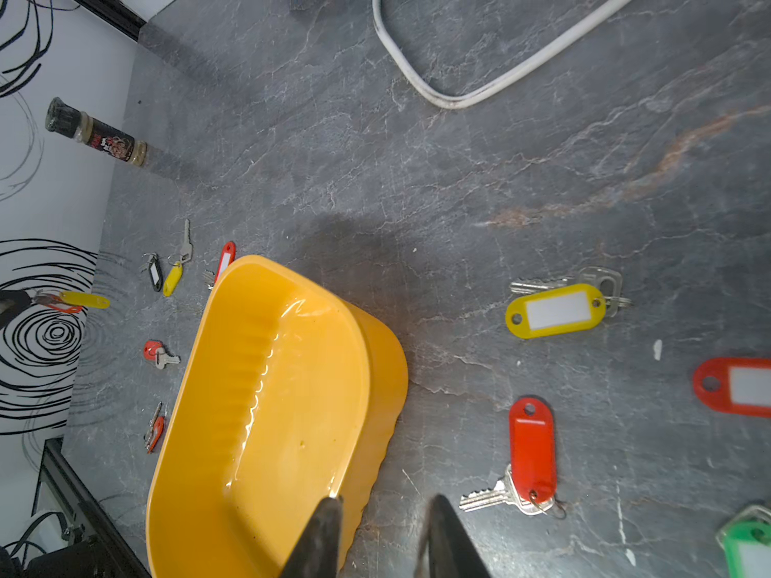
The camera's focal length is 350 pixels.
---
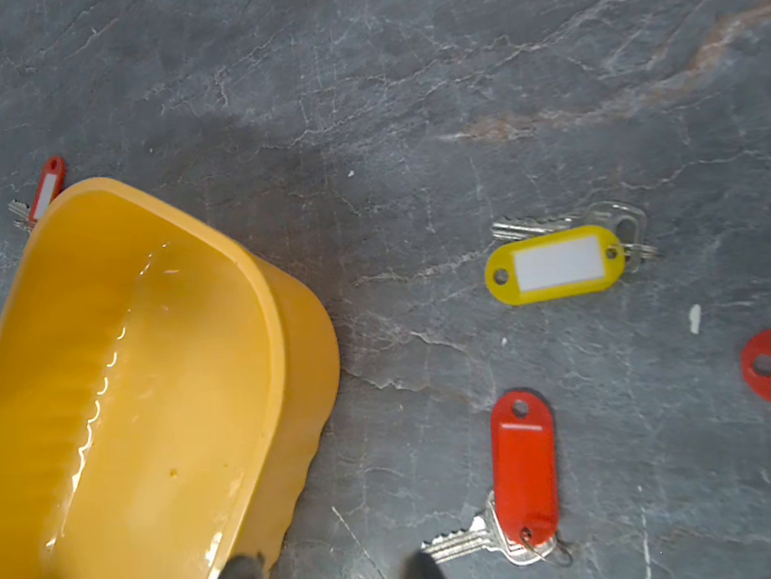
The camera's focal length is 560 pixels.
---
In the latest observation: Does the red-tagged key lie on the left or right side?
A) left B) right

B)

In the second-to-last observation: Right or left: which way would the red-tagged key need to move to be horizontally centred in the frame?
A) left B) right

A)

